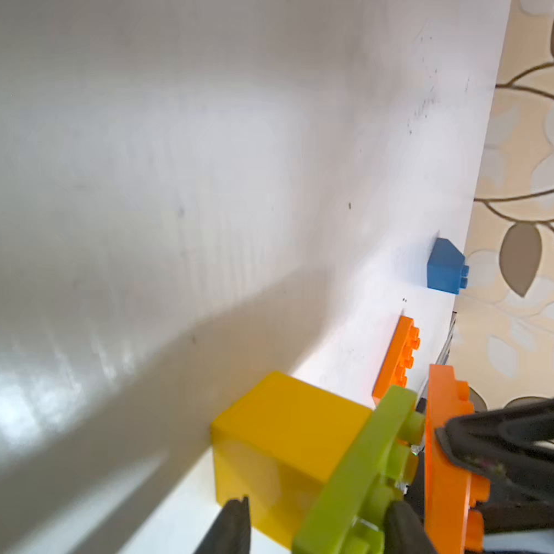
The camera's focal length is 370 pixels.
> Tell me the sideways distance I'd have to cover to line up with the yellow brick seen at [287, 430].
Left by 0.009 m
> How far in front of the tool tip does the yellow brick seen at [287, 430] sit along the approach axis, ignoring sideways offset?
0.017 m
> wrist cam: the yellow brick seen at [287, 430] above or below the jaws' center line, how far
Up by 0.013 m
